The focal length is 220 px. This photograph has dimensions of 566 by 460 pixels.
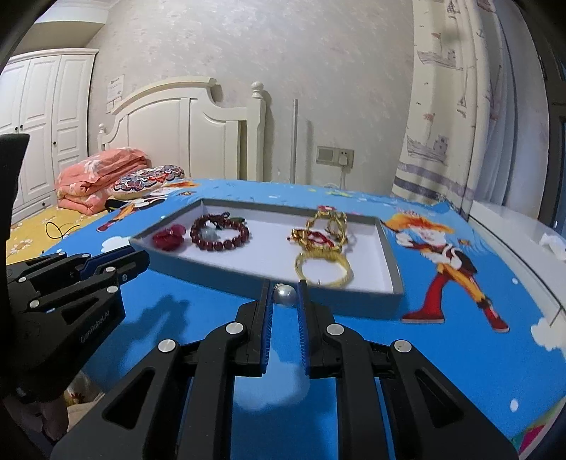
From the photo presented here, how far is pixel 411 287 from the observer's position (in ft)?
0.680

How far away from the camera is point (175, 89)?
3.104 ft

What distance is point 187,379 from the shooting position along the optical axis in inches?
2.36

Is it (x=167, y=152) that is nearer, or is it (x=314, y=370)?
(x=314, y=370)

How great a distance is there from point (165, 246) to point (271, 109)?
0.943m

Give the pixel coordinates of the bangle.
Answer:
(324, 271)

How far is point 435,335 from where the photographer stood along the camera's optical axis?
0.144 m

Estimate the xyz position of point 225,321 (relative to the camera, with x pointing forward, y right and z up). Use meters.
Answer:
(0.166, -0.049, -0.072)

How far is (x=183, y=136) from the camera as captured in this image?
106.6 cm

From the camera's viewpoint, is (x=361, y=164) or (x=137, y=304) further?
(x=361, y=164)

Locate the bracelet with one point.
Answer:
(219, 232)

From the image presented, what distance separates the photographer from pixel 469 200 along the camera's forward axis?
0.378 metres

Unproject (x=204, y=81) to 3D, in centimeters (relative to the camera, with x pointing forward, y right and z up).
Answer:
(87.4, -41.8, 79.0)

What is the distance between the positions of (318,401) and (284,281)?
3.72 inches

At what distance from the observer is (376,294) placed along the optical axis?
15.5 cm

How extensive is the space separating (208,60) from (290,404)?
140.5cm

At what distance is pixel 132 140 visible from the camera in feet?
3.824

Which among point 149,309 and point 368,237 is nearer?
point 149,309

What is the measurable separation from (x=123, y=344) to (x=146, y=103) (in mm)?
1513
